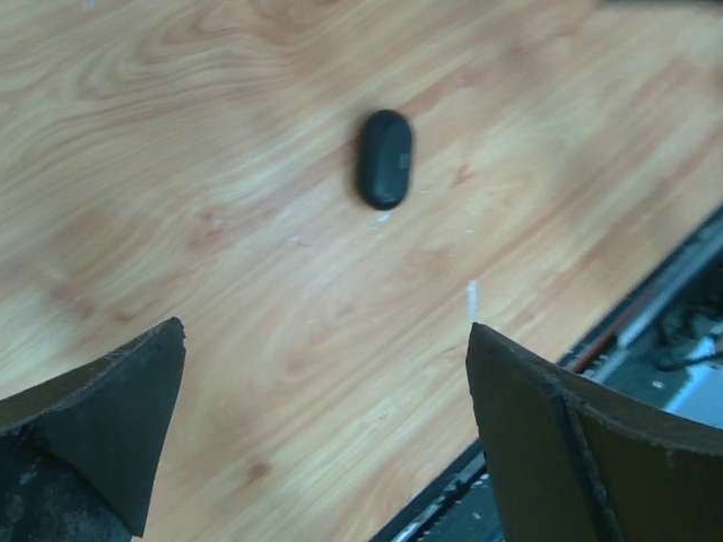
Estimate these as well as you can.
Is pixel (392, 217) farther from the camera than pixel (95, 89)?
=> yes
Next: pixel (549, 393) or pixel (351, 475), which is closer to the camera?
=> pixel (549, 393)
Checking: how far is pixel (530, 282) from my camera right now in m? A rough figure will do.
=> 0.43
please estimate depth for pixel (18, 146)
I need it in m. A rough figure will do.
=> 0.24
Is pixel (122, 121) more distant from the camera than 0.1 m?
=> yes
